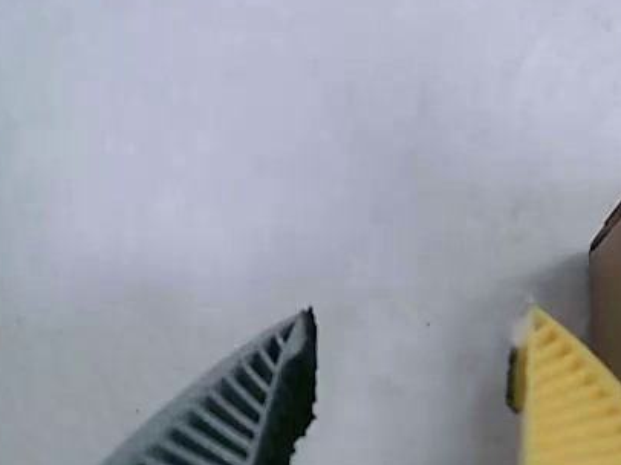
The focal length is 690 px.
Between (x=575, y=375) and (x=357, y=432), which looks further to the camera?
(x=357, y=432)

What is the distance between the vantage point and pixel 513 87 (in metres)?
0.218

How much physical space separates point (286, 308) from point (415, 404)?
4.5 centimetres

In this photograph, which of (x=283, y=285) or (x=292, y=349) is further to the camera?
(x=283, y=285)

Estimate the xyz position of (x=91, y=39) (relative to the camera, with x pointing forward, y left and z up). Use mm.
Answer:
(229, 70, 62)

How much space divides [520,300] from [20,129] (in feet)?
0.525

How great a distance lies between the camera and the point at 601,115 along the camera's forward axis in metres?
0.214

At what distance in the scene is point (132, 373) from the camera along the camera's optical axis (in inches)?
7.76

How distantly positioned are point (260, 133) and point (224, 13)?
0.045m

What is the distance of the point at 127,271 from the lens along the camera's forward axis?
0.205 m

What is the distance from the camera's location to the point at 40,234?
0.210m

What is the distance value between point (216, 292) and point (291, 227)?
0.095 ft

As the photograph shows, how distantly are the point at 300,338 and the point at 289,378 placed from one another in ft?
0.036

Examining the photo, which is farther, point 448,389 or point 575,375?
point 448,389

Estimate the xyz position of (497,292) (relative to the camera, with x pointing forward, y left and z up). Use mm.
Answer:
(198, -54, -17)

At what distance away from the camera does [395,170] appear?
0.210 meters

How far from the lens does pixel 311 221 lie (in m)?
0.207

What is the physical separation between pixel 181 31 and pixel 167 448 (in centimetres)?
16.3

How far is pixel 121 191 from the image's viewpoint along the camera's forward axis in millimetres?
213

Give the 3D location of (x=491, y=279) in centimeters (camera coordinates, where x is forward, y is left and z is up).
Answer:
(19.9, -5.3, -1.4)

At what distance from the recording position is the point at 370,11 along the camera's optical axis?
8.96 inches
